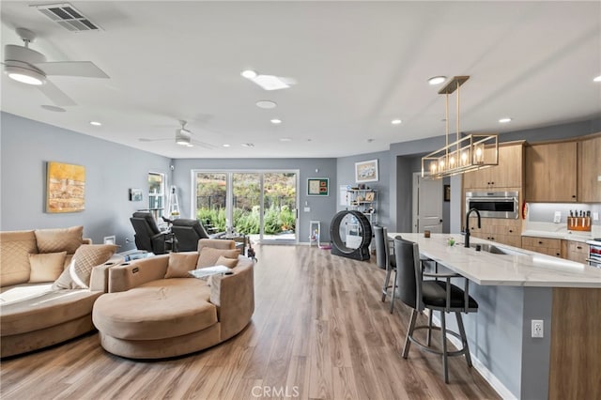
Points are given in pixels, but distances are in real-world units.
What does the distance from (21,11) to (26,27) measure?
0.20 metres

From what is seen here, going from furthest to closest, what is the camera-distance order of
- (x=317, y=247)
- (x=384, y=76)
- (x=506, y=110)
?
(x=317, y=247) > (x=506, y=110) > (x=384, y=76)

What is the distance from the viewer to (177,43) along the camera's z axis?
2.09 meters

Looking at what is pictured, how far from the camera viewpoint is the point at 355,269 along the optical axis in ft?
17.5

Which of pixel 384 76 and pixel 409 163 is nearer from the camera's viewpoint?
pixel 384 76

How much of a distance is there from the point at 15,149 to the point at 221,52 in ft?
13.7

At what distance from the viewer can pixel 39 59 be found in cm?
194

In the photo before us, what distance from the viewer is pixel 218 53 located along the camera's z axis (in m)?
2.24

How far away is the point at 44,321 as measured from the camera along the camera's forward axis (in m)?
2.38

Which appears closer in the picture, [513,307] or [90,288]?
[513,307]

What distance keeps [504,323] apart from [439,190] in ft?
16.3

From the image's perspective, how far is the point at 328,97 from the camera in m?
3.19

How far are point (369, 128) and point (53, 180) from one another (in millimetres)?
5579

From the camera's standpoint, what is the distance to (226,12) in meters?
1.74

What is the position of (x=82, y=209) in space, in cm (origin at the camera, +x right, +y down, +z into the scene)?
(-430, 19, 523)

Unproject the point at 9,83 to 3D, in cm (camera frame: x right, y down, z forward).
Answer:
(-318, -128, 290)

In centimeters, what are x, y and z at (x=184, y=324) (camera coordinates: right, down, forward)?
(-101, 108, 231)

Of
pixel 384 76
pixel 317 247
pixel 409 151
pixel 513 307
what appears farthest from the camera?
pixel 317 247

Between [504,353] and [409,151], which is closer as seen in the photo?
[504,353]

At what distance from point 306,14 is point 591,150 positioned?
4.63 meters

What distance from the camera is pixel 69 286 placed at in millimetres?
2916

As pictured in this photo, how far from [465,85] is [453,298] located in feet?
7.14

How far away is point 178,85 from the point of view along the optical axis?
288 cm
